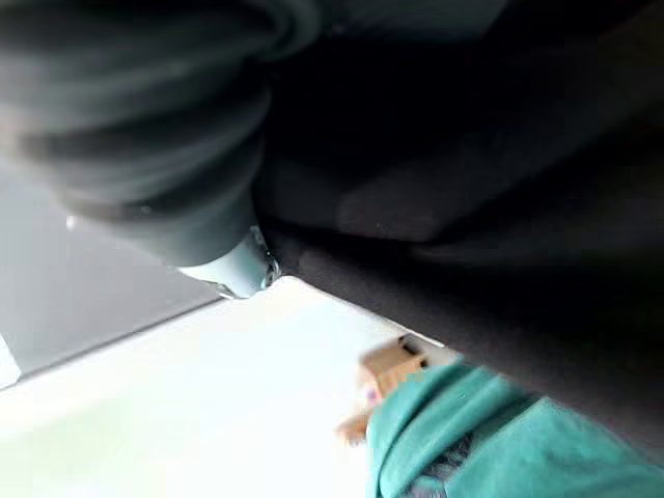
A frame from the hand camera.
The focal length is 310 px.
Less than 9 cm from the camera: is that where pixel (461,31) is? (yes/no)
yes
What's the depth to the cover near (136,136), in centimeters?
4.9 cm
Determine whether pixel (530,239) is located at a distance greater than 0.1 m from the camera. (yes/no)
no
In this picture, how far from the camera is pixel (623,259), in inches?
2.6 in
